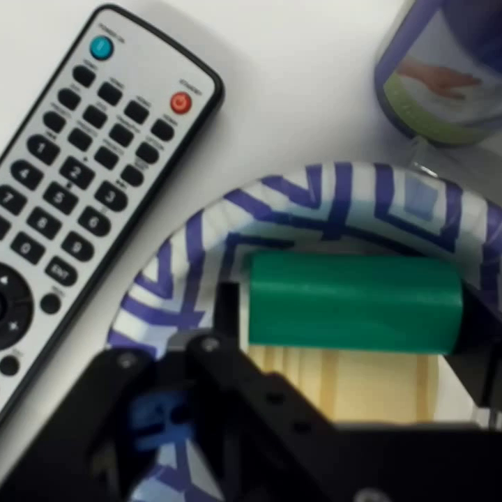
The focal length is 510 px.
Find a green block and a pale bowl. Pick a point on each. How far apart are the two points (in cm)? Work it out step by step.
Green block: at (353, 300), depth ≈ 14.5 cm
Pale bowl: at (490, 230), depth ≈ 14.3 cm
Difference in the image plane ≈ 4.2 cm
Depth difference = 14.5 - 14.3 = 0.2 cm
Total distance = √(difference in the image plane² + depth difference²) = √(4.2² + 0.2²) = 4.2 cm
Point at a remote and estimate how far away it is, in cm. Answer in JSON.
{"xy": [21, 230], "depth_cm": 16.8}
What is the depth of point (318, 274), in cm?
14.7
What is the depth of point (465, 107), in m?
0.128
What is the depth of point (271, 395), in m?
0.095
